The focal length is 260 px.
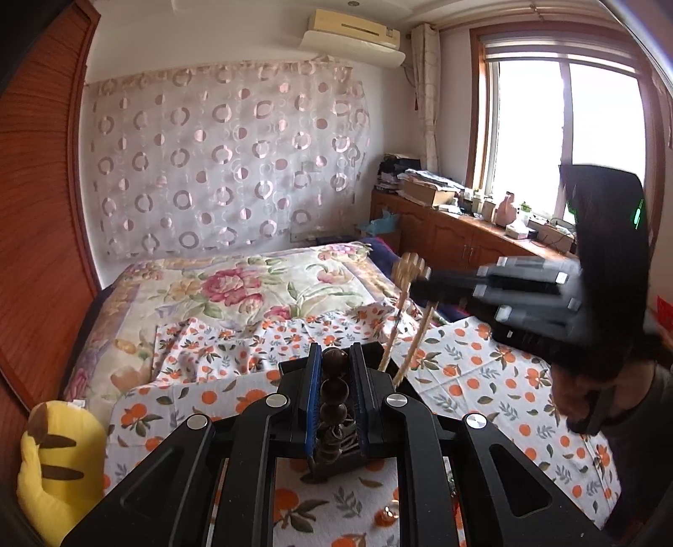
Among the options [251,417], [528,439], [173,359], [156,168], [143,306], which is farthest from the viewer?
[156,168]

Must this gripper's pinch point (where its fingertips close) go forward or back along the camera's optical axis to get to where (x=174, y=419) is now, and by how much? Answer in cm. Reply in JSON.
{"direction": "forward", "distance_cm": 11.1}

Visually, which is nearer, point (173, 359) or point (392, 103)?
point (173, 359)

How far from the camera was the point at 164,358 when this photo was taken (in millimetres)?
635

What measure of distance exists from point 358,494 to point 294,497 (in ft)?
0.21

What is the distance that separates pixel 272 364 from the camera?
0.69m

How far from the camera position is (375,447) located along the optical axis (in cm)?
6.5

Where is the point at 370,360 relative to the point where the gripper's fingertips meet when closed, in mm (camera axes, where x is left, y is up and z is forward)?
(-42, -56, 176)

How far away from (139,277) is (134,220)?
3.002ft

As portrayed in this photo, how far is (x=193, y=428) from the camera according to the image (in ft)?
0.20

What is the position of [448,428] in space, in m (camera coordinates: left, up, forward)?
(-0.037, -0.047, 0.070)

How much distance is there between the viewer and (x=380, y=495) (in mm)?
192

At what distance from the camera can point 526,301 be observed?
0.11 meters

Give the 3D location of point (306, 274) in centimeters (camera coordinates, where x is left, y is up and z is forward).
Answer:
(13.4, 5.2, 116.4)

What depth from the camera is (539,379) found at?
1.028 ft

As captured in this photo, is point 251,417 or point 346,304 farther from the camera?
point 346,304

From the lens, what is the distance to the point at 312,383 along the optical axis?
0.09 m

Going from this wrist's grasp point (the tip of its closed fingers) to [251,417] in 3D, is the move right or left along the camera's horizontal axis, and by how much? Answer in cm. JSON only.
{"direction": "left", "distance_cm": 2.6}

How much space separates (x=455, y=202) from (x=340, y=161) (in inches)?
38.35

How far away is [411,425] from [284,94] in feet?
6.96

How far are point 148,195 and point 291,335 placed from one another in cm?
163.1

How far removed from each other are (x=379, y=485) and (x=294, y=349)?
56.9cm

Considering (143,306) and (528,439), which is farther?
(143,306)

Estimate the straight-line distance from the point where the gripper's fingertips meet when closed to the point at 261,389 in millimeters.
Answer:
221

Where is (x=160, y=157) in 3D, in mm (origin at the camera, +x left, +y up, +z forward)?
(1263, 925, 1374)

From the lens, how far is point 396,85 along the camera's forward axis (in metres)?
1.78

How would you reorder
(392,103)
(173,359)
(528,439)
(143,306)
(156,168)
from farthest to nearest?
(392,103)
(156,168)
(143,306)
(173,359)
(528,439)
